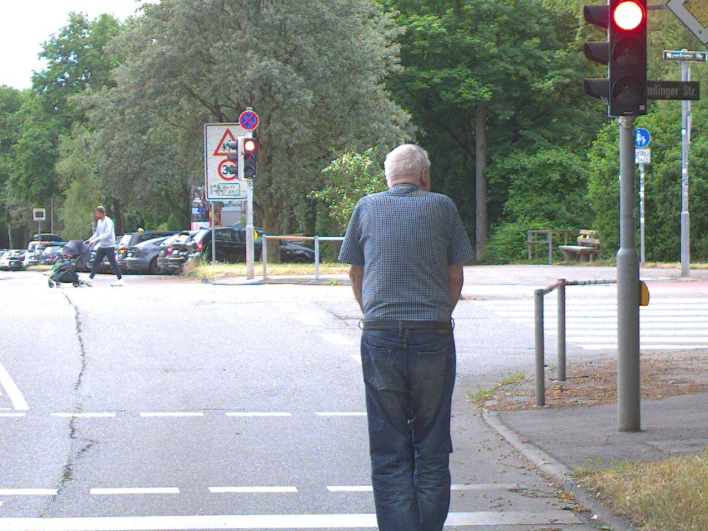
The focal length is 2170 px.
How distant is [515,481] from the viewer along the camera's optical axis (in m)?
13.4

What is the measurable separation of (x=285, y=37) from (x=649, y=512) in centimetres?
4403

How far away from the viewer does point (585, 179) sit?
6462 cm

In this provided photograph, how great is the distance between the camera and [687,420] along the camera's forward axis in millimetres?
16586

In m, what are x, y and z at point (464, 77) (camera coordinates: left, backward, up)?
(-3.24, -63.74, 5.47)

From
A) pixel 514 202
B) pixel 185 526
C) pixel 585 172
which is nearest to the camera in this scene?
pixel 185 526

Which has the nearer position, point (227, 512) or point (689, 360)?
point (227, 512)

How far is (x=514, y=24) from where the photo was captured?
210 ft

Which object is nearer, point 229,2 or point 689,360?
point 689,360

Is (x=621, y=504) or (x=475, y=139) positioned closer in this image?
(x=621, y=504)

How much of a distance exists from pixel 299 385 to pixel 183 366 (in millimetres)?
2336

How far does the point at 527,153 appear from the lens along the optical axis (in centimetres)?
6521

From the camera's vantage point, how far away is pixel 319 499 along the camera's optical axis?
12.5m

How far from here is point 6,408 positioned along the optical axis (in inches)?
716

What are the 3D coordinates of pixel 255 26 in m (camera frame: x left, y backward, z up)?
(2.53, -55.70, 6.07)

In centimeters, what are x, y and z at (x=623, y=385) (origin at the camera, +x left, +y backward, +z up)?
(-250, -2015, -111)

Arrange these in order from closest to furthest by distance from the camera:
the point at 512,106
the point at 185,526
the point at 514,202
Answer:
the point at 185,526 < the point at 514,202 < the point at 512,106

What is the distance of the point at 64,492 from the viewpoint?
12771mm

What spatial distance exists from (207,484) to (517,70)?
169 feet

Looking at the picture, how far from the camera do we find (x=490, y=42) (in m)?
63.4

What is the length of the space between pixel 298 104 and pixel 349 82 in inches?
72.5

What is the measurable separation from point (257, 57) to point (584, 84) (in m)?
13.8

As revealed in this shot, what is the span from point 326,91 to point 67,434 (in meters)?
38.2
